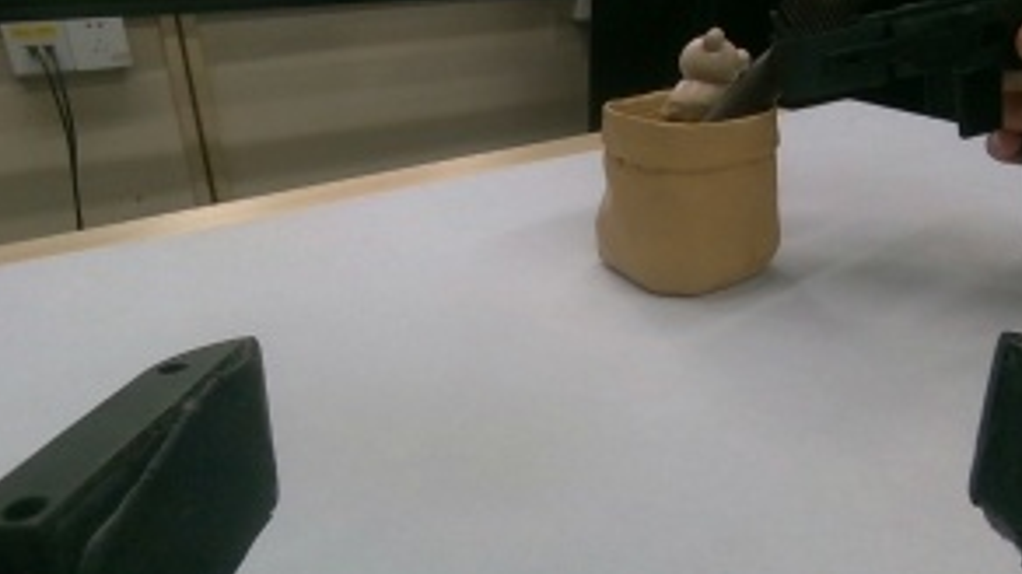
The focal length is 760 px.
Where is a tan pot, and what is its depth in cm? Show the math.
Location: (687, 215)
Edges: (607, 192), (775, 192)
Size in pixels = 775 - 607 = 168 px
Physical size: about 7.4 cm
Distance from the camera = focal length * physical size / size in pixels = 760 * 7.4 / 168 = 33.5 cm
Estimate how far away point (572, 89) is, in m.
1.775
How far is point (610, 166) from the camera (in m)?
0.333
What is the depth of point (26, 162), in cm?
125.6
